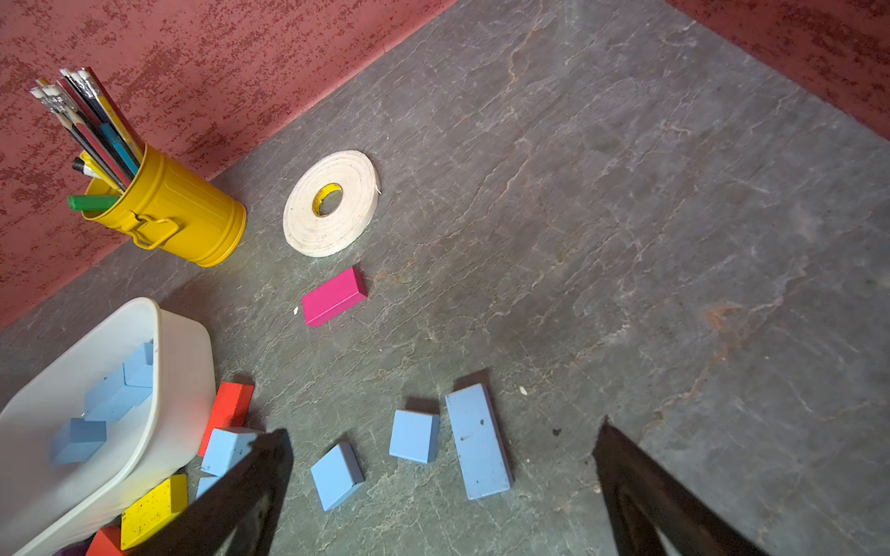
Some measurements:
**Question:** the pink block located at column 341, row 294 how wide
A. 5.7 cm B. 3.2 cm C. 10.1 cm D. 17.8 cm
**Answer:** B

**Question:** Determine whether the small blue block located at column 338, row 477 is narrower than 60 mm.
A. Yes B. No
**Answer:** A

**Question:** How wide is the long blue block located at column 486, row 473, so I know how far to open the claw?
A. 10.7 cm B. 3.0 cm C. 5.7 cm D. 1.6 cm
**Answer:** B

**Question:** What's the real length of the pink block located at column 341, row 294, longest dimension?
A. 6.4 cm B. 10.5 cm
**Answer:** A

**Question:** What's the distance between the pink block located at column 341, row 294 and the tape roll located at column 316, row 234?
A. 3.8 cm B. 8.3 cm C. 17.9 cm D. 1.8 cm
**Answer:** B

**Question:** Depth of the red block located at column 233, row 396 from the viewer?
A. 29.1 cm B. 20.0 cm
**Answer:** A

